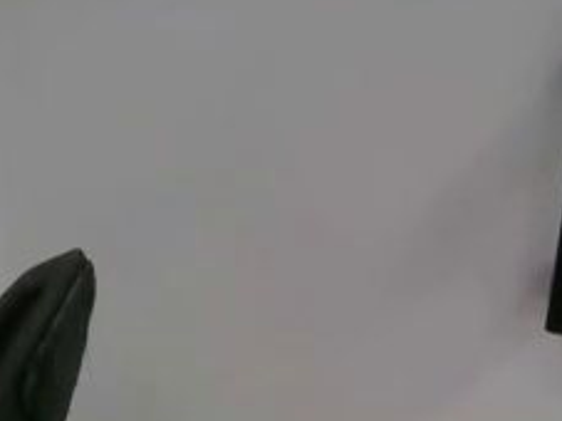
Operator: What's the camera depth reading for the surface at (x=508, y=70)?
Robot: 24.4 cm
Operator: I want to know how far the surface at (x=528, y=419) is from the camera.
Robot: 32.2 cm
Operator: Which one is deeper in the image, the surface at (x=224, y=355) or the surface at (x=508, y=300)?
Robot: the surface at (x=224, y=355)
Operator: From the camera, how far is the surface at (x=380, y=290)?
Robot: 31.1 cm
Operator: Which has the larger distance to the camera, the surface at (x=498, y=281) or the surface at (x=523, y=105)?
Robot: the surface at (x=498, y=281)
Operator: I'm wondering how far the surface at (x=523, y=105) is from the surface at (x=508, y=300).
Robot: 7.9 cm
